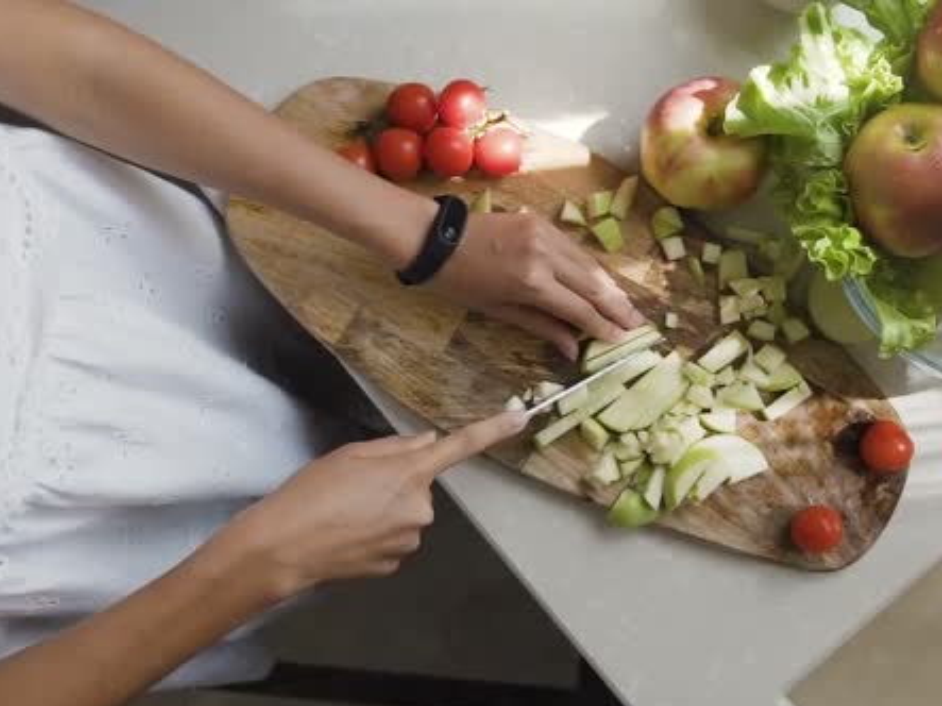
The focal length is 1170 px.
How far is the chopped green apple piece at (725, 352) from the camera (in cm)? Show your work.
Edge pixels: (703, 368), (744, 337)
True span ≈ 4.1 cm
Span in the image = √((744 - 703)² + (368 - 337)²) = 51 px
Depth = focal length · true span / span in the image = 1170 · 4.1 / 51 = 94.1 cm
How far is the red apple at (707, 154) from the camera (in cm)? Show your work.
Edge pixels: (702, 77), (701, 211)
True span ≈ 10.5 cm
Span in the image = √((702 - 701)² + (211 - 77)²) = 134 px
Depth = focal length · true span / span in the image = 1170 · 10.5 / 134 = 91.7 cm
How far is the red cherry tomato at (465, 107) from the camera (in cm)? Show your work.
Edge pixels: (462, 79), (462, 129)
True span ≈ 4.1 cm
Span in the image = 129 - 79 = 50 px
Depth = focal length · true span / span in the image = 1170 · 4.1 / 50 = 95.9 cm
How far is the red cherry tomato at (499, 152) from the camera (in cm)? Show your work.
Edge pixels: (499, 126), (499, 178)
True span ≈ 4.3 cm
Span in the image = 178 - 126 = 52 px
Depth = focal length · true span / span in the image = 1170 · 4.3 / 52 = 96.8 cm
